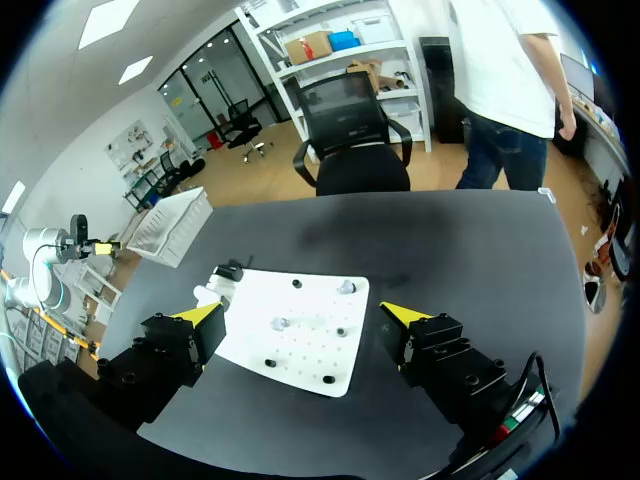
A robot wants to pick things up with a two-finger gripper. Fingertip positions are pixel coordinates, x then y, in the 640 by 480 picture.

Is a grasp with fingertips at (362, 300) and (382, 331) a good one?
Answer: No

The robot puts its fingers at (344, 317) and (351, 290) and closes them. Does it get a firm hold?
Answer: No

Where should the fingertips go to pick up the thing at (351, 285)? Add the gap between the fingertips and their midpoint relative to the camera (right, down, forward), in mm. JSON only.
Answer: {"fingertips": [[343, 299], [351, 276]], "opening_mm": 34, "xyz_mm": [52, 72, 270]}

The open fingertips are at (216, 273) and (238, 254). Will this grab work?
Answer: No

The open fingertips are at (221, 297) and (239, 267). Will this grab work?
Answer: No

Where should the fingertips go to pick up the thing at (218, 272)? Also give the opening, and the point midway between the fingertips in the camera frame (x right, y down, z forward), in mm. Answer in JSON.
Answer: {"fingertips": [[227, 285], [236, 265]], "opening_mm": 43, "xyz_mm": [-138, 76, 361]}

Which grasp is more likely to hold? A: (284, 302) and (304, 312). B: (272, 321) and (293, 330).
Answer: B

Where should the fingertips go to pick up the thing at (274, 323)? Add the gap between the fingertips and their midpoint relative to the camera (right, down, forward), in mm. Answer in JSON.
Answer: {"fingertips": [[277, 339], [286, 312]], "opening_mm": 39, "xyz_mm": [-35, 124, 263]}

